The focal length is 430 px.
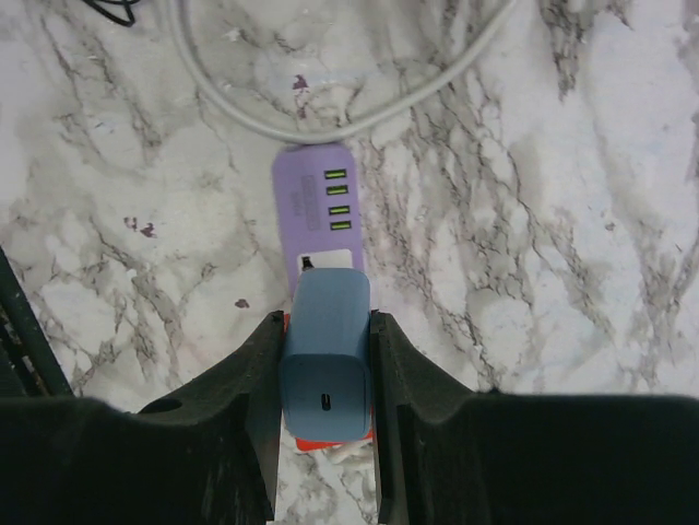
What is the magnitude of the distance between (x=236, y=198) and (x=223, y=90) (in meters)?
0.07

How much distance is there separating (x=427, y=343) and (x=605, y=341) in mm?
154

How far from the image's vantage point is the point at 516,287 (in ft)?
1.07

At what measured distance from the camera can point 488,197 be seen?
29.8 centimetres

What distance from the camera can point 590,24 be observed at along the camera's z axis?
10.43 inches

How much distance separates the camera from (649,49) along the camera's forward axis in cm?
27.4

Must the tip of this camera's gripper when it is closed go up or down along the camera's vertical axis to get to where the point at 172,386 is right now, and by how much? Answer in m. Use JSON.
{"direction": "down", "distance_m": 0.073}

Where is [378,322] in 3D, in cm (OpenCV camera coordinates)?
(0.8, 1.7, 12.7)

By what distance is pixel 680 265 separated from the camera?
1.103ft

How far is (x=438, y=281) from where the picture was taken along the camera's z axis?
0.32m

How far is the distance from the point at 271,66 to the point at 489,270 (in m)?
0.20

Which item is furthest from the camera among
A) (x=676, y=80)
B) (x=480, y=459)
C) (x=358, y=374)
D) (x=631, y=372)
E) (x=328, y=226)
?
(x=631, y=372)

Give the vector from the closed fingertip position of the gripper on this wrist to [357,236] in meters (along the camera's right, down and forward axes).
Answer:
(0.009, -0.037, 0.117)

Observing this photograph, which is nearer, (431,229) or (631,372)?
(431,229)

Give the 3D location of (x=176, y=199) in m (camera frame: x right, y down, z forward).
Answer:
(-0.114, -0.043, 0.276)

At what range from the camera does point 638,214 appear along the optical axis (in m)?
0.32

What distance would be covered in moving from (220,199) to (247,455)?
0.23m

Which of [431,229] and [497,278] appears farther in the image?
[497,278]

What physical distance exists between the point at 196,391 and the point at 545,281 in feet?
1.00

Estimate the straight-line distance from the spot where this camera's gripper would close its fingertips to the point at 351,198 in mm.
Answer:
123

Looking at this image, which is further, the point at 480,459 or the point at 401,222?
the point at 401,222

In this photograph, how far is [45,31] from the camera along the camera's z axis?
235 mm

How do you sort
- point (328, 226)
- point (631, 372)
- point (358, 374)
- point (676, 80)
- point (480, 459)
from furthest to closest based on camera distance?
point (631, 372), point (676, 80), point (328, 226), point (358, 374), point (480, 459)

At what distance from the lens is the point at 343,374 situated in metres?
0.12

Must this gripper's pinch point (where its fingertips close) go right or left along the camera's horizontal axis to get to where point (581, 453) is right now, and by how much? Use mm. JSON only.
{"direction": "right", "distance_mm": 22}

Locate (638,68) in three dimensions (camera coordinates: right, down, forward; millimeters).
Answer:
(187, -129, 278)

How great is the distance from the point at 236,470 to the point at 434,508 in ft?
0.11
